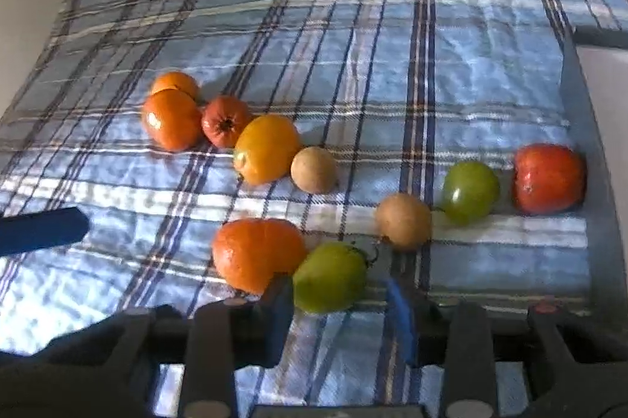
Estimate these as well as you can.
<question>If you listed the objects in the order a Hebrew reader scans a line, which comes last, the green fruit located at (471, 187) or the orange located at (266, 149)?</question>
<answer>The orange</answer>
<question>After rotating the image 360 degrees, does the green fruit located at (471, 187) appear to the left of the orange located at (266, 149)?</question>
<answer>No</answer>
